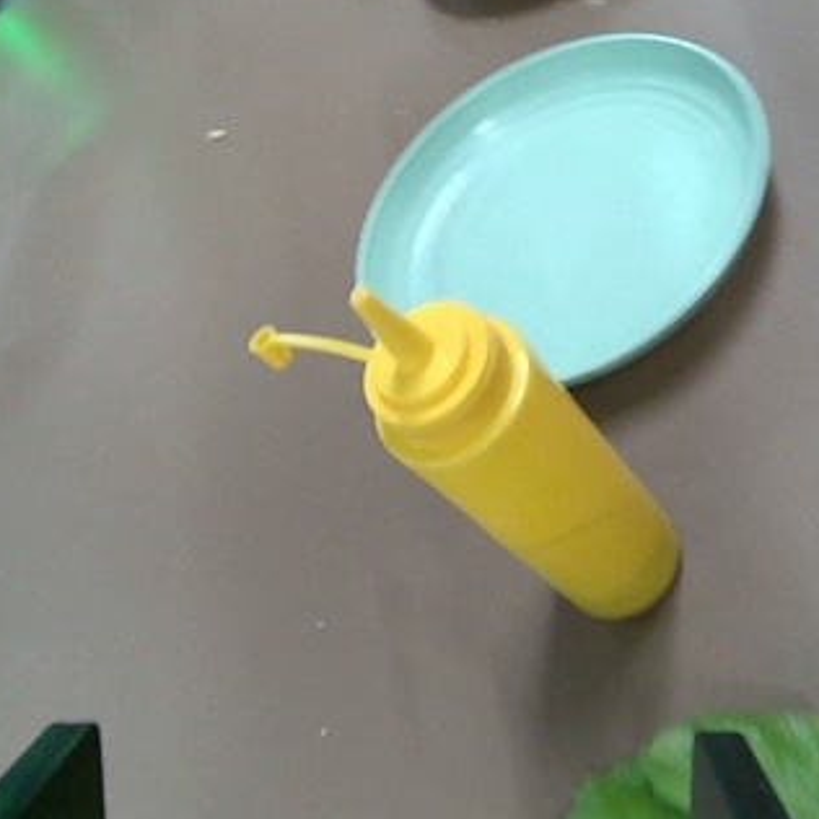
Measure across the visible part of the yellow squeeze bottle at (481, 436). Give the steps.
Actual size: about 4.5 cm
Edges: (439, 491), (539, 362)
Apparent size = sqrt((539 - 439)^2 + (491 - 362)^2) = 163 px
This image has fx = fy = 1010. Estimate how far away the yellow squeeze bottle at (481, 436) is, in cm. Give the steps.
Distance = focal length * actual size / apparent size = 1010 * 4.5 / 163 = 27.9 cm
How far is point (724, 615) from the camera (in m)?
0.34
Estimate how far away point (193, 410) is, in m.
0.53
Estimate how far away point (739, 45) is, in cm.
47.7
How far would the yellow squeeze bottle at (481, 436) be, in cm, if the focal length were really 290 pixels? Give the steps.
Distance = focal length * actual size / apparent size = 290 * 4.5 / 163 = 8.0 cm
